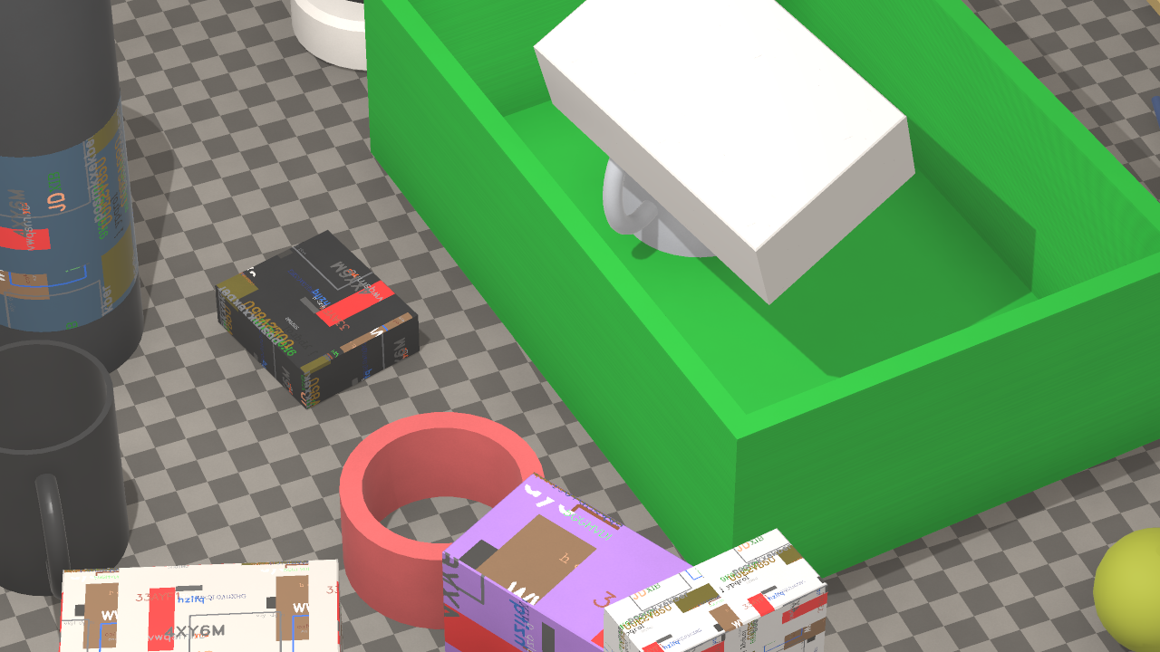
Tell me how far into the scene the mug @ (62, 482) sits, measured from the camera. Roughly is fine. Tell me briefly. The depth is 6 ft.
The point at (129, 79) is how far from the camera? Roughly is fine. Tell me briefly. 7 ft from the camera.
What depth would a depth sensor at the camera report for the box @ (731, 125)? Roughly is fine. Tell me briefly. That's 6 ft.
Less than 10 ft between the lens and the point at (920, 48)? Yes.
